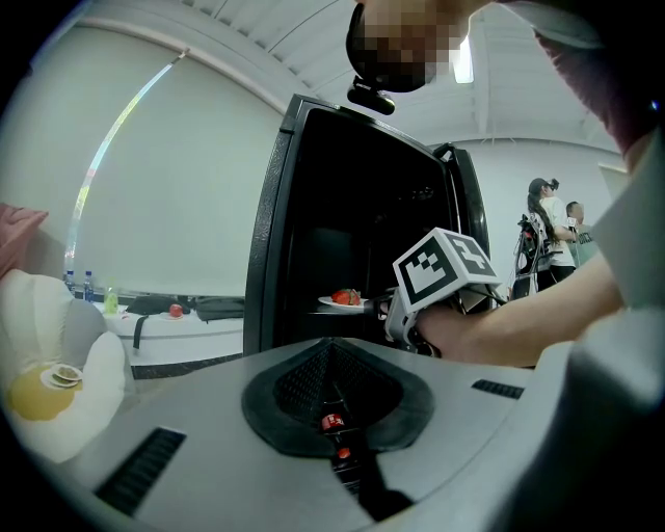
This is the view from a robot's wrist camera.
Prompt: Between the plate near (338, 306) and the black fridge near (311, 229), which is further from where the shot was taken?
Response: The black fridge.

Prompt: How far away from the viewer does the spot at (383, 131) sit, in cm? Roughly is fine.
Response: ~23 cm.

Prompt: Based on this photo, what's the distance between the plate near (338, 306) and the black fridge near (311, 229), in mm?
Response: ~286 mm.

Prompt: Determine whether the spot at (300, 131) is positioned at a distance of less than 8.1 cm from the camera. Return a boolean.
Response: False

